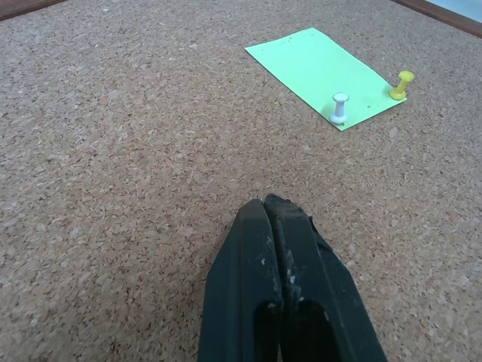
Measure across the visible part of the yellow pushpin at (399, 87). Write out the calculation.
True size ≈ 1.5 cm
Edges: (394, 99), (409, 71)
Size in the image = sqrt((409 - 394)^2 + (99 - 71)^2) = 32 px
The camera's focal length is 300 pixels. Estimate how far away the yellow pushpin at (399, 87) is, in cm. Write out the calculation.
Distance = focal length * true size / size in the image = 300 * 1.5 / 32 = 14.1 cm
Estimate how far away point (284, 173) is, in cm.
11.7
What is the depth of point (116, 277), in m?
0.088
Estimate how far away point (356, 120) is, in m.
0.139
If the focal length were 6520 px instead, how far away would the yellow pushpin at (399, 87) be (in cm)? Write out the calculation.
Distance = focal length * true size / size in the image = 6520 * 1.5 / 32 = 305.6 cm
